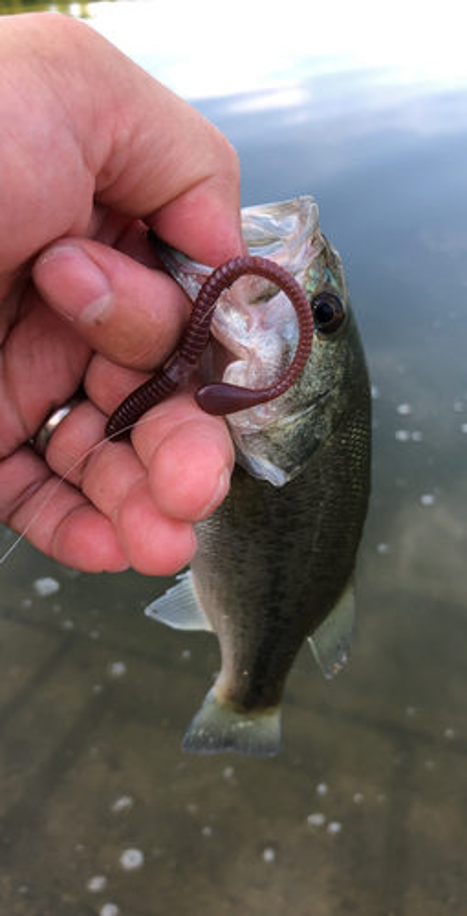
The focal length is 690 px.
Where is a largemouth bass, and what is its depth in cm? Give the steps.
Location: (279, 484)
Endpoints: (257, 753), (306, 198)
Size in the image = √((306 − 257)² + (753 − 198)²) = 557 px
Physical size ≈ 19.3 cm
Distance from the camera = focal length × physical size ÷ size in the image = 690 × 19.3 ÷ 557 = 23.9 cm
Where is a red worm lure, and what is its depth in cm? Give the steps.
Location: (198, 343)
Endpoints: (112, 438), (297, 283)
Size in the image = √((297 − 112)² + (438 − 283)²) = 241 px
Physical size ≈ 6.4 cm
Distance from the camera = focal length × physical size ÷ size in the image = 690 × 6.4 ÷ 241 = 18.3 cm
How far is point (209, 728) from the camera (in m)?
0.30
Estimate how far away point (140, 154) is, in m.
0.19
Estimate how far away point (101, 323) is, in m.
0.18
